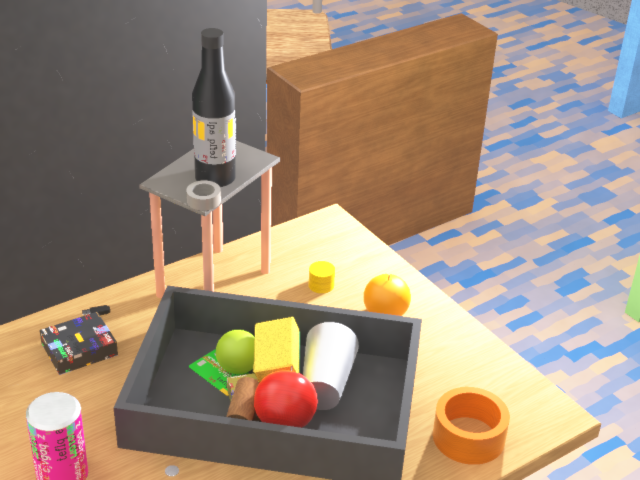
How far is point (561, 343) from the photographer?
9.129 ft

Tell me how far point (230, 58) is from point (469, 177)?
4.295ft

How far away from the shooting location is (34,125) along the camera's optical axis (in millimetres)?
1817

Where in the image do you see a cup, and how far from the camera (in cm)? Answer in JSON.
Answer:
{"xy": [329, 361], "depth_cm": 152.0}

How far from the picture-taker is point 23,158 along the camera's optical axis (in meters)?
1.84

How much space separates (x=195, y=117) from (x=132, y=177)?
0.48 m

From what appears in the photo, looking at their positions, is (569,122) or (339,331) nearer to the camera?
(339,331)

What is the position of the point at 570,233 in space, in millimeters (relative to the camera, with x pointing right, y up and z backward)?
(722, 19, -3173)

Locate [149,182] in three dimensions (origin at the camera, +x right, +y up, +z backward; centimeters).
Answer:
(-24.9, 8.4, -160.7)

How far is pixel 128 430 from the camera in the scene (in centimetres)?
144.9

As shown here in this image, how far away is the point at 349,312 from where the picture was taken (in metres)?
1.60

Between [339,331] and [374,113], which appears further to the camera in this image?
[374,113]

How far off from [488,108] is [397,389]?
231.7 cm

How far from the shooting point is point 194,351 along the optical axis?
1.63 metres

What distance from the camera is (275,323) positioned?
61.32 inches

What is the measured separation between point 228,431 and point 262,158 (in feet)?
1.47

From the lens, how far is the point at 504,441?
1.48 meters
